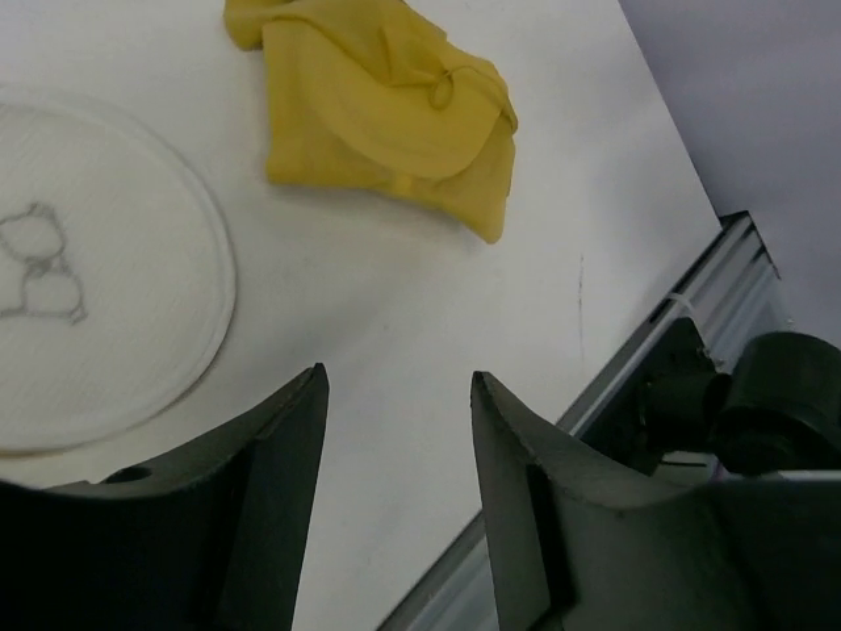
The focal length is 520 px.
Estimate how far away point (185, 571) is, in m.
0.062
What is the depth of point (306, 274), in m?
0.295
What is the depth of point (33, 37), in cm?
23.7
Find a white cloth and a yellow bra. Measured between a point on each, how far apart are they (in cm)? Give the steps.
White cloth: pixel (118, 262), depth ~ 24.1 cm
Yellow bra: pixel (381, 108), depth ~ 29.5 cm
Difference in the image plane ~ 15.3 cm
Depth difference = 29.5 - 24.1 = 5.4 cm
Distance = sqrt(difference in the image plane**2 + depth difference**2) = sqrt(15.3**2 + 5.4**2) = 16.2 cm
